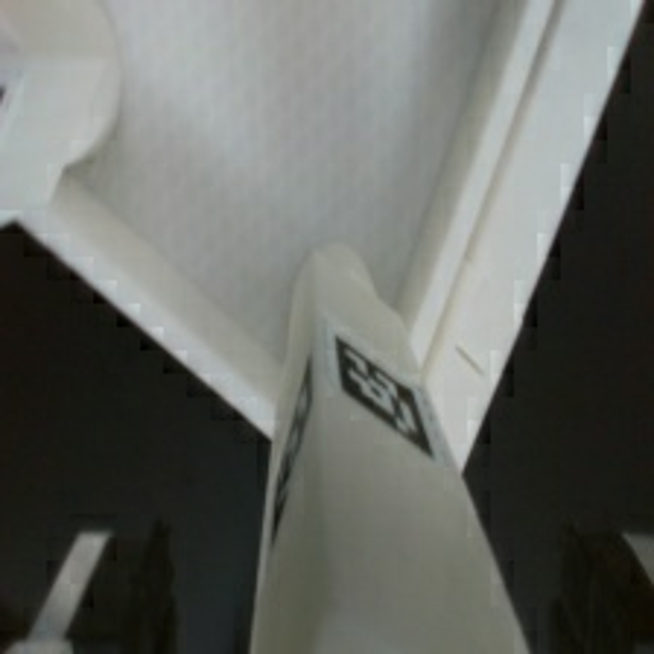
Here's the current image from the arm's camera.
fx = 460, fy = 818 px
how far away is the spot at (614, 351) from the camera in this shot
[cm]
The depth is 18.9 cm.
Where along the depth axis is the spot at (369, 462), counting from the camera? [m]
Depth: 0.077 m.
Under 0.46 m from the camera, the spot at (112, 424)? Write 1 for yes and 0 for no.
1
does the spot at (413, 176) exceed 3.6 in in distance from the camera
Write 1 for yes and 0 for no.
1
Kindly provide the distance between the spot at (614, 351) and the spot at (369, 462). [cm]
About 15.6 cm apart.
